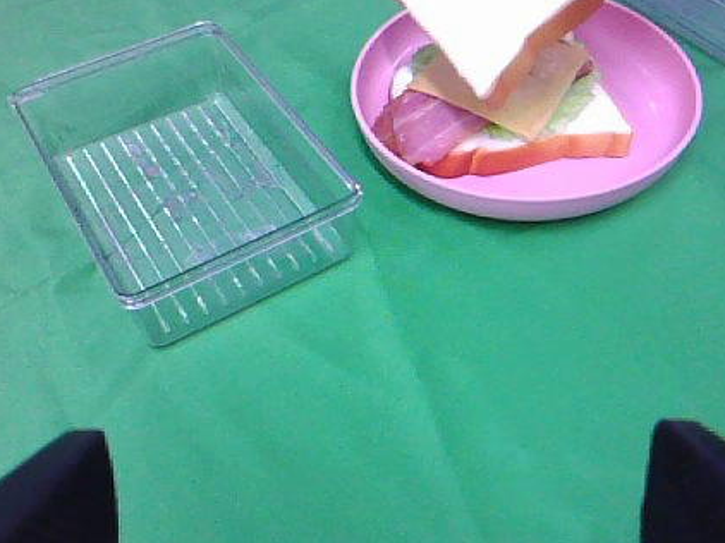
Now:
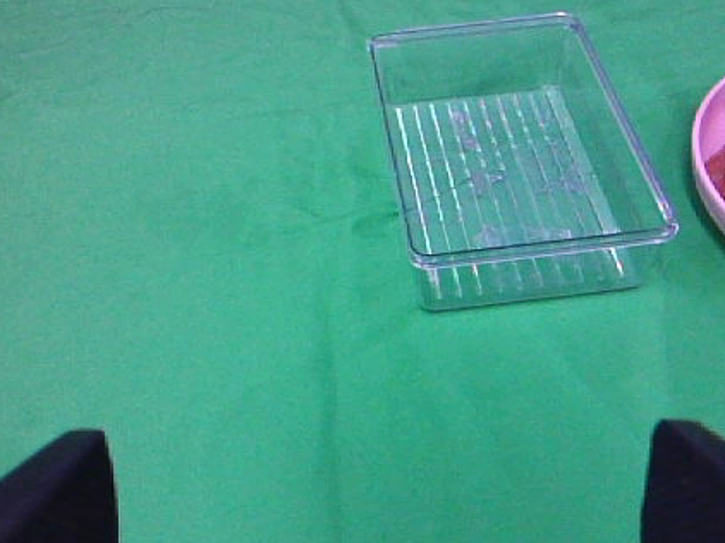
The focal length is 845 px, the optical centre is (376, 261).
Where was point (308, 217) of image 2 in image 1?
[4, 295]
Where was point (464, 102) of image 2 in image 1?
[135, 132]
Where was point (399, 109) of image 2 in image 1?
[69, 157]
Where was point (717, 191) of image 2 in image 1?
[389, 150]
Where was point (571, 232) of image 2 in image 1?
[274, 225]
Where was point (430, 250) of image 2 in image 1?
[142, 286]
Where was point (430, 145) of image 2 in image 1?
[112, 184]
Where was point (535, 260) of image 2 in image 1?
[248, 262]
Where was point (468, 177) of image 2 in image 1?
[161, 204]
